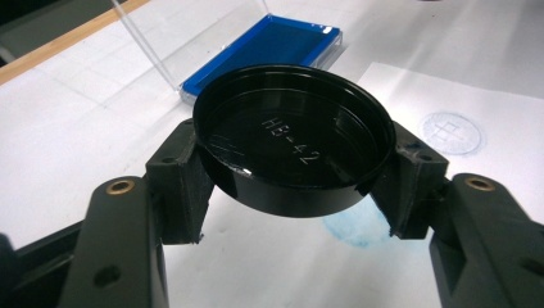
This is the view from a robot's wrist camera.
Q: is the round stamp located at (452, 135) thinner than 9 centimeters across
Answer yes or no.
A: yes
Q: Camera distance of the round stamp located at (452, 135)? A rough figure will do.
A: roughly 19 centimeters
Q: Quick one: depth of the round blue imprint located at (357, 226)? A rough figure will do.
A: roughly 16 centimeters
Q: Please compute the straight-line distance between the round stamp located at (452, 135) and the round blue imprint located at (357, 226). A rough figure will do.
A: roughly 10 centimeters
